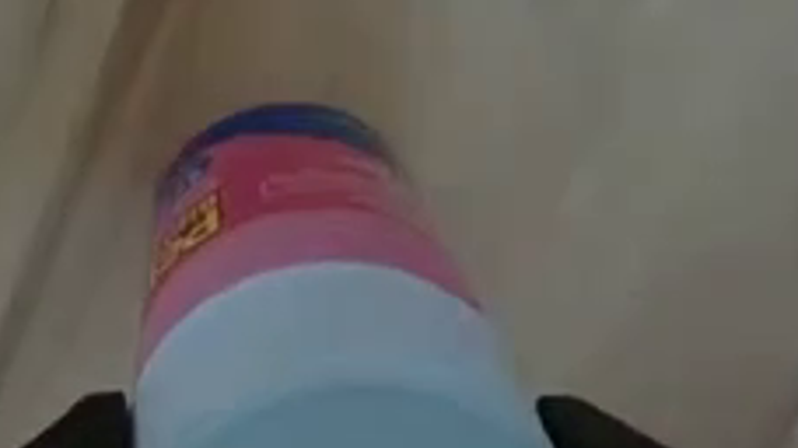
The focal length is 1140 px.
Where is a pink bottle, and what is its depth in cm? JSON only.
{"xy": [320, 414], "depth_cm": 8.6}
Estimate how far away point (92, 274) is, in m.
0.172
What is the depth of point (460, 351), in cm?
9.0
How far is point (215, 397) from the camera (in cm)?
8.8
